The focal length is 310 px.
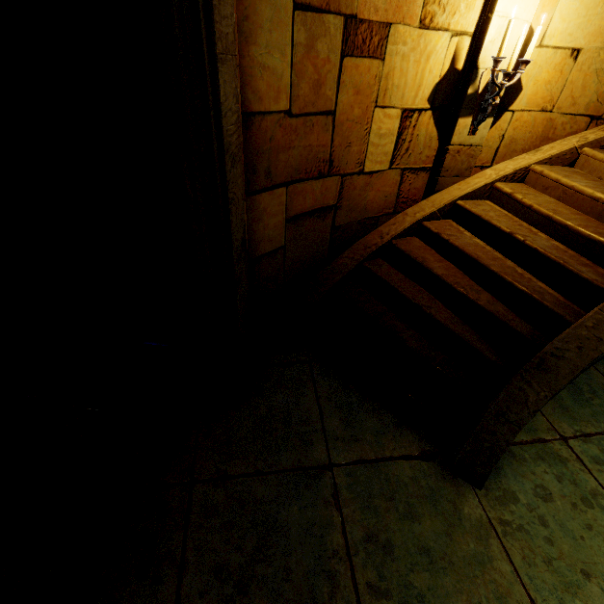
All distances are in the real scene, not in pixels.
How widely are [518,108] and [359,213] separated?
7.28 feet

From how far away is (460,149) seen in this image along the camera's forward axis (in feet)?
12.2

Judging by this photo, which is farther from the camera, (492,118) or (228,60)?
(492,118)

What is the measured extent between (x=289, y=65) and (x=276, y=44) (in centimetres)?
18

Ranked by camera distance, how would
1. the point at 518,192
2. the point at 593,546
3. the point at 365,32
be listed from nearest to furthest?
the point at 593,546, the point at 365,32, the point at 518,192

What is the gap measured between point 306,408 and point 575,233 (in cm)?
302

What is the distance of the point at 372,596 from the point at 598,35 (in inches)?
221

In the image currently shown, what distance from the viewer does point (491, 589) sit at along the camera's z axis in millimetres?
2048

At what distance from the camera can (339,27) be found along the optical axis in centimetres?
251

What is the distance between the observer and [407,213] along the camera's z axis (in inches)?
157

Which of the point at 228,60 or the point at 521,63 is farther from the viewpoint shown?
the point at 521,63

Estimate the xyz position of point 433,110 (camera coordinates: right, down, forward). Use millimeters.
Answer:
(1482, -2170, 3473)

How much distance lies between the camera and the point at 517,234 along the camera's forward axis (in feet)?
10.4

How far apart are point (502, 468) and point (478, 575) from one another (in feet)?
2.90

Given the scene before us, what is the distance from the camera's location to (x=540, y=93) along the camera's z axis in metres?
3.62

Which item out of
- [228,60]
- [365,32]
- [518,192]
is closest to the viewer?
[228,60]

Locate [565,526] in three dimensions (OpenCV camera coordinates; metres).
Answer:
(2.01, 1.70, 2.36)

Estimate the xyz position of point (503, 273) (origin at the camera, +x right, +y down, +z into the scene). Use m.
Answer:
(1.98, -0.29, 3.04)

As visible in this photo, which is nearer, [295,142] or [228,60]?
[228,60]

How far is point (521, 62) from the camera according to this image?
310 cm

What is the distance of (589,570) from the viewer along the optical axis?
7.09ft

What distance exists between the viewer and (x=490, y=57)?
3.17m

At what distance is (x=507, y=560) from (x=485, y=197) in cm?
371
